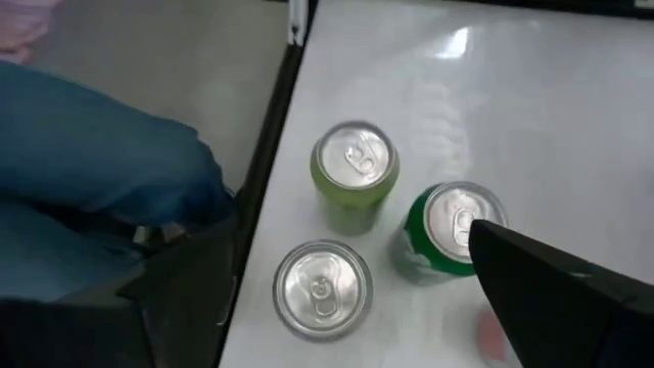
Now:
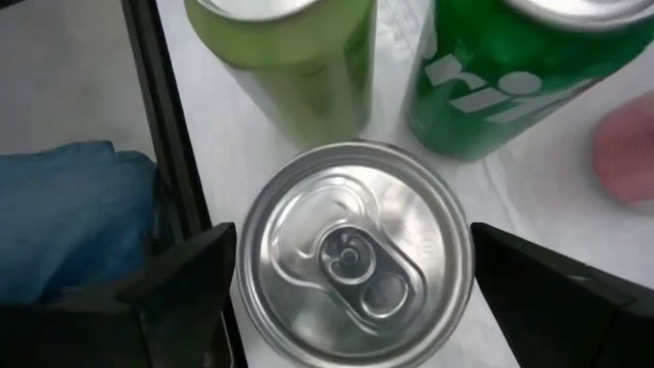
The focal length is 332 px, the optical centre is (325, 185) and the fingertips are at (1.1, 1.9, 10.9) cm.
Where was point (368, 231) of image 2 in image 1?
[332, 281]
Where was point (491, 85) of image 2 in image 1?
[415, 254]
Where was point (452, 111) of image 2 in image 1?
[404, 255]
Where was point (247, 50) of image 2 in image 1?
[328, 190]
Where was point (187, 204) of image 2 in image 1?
[246, 217]
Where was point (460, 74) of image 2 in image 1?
[408, 242]
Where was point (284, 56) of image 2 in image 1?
[341, 199]
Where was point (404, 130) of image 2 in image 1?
[387, 247]
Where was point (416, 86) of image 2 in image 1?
[398, 233]
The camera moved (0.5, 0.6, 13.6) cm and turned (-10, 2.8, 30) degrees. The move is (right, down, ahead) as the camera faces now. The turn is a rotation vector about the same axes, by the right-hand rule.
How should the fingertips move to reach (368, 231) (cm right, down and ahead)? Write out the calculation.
In image 1: (332, 281)
Lens distortion: small, but the point shifts too little to triangulate reliably
Depth ≈ 8.3 cm
Right of the camera = (x - centre x) × depth / focal length = (368 - 325) × 8.3 / 332 = 1.1 cm
Down from the camera = (y - centre y) × depth / focal length = (231 - 185) × 8.3 / 332 = 1.2 cm
From the fingertips = (right, down, depth) - fingertips = (1.1, 1.2, 8.3) - (1.1, 1.9, 10.9) = (0.0, -0.7, -2.6) cm
Is that point where the fingertips would close? maybe
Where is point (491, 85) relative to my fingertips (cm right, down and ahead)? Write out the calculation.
In image 1: (415, 254)
Lens distortion: small
With the camera's turn undone = (415, 254) rotated by (10, -2.8, -30) degrees = (405, 149)
Disparity in x = 405 - 491 = -86 px
Pixels from centre = 405 - 325 = 80 px
Depth = (focal length × move right - pixels from centre × move ahead) / disparity = (332 × 0.5 - 80 × 13.6) / (-86) = (166 - 1088) / (-86) = -922 / (-86) = 10.7 cm
Right of the camera = (x - centre x) × depth / focal length = (491 - 325) × 10.7 / 332 = 5.3 cm
Down from the camera = (y - centre y) × depth / focal length = (85 - 185) × 10.7 / 332 = -3.2 cm
From the fingertips = (right, down, depth) - fingertips = (5.3, -3.2, 10.7) - (1.1, 1.9, 10.9) = (4.2, -5.1, -0.2) cm
Is that point where the fingertips would close? no
